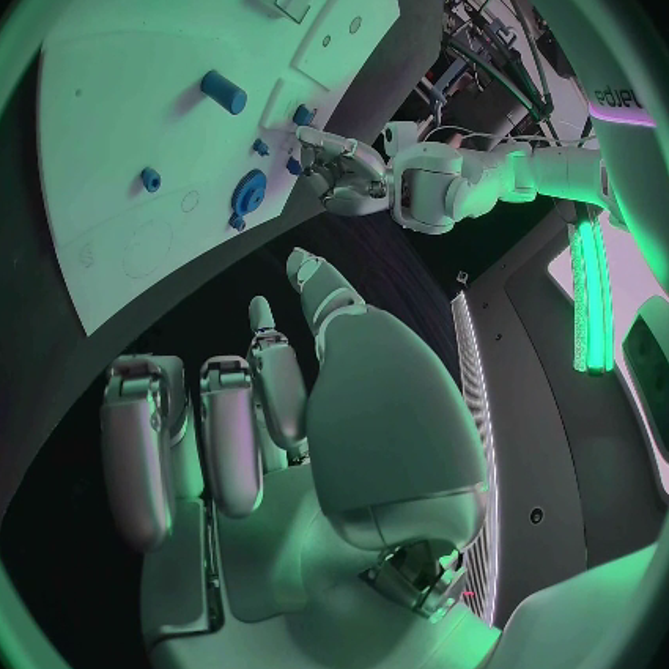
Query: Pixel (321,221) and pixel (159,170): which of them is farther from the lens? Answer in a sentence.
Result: For pixel (321,221) versus pixel (159,170), the deeper object is pixel (321,221).
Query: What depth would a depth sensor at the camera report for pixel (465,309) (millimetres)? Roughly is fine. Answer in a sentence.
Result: The range from the camera to pixel (465,309) is 2435 mm.
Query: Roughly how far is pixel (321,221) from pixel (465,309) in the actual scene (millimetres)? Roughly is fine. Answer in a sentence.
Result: Pixel (321,221) and pixel (465,309) are 2086 mm apart.
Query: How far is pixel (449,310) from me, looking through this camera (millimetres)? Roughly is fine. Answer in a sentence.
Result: Pixel (449,310) appears at a camera distance of 2633 mm.
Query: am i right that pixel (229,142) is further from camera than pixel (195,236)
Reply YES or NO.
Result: NO.
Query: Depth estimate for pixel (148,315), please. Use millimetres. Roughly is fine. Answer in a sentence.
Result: The range from the camera to pixel (148,315) is 227 mm.
